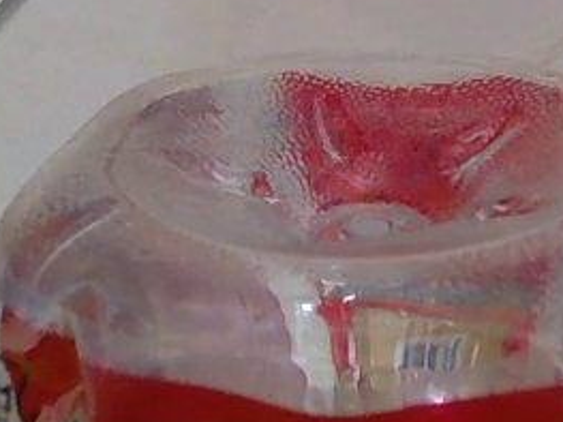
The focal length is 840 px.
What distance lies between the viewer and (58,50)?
1.100ft

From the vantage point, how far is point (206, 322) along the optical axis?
0.060 m

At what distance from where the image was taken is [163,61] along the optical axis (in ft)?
1.101

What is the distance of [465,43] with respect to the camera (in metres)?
0.343

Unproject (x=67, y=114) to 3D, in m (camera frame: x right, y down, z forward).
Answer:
(-0.081, -0.037, 0.330)

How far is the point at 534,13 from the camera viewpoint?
0.348m

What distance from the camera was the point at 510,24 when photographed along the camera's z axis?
34.6 cm

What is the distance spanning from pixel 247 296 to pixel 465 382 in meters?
0.016

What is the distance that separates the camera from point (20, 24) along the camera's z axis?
0.337m

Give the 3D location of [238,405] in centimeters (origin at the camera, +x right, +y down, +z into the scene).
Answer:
(-0.3, 1.2, 5.6)

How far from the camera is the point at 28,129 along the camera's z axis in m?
0.329

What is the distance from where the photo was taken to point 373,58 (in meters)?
0.339

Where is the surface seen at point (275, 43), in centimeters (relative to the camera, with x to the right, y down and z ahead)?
(-0.2, -6.7, 33.8)
